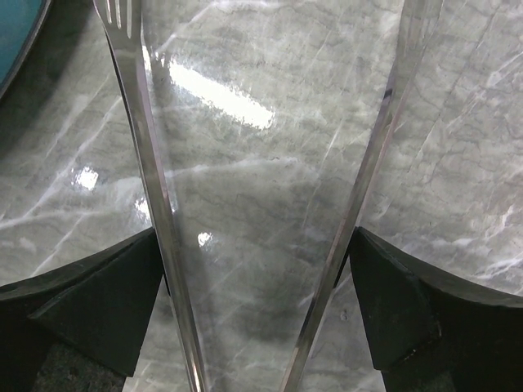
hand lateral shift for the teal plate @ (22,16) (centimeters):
left: 9
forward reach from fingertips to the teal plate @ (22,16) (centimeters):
5
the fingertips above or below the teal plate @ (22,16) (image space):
below
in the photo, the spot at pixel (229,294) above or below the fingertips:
below
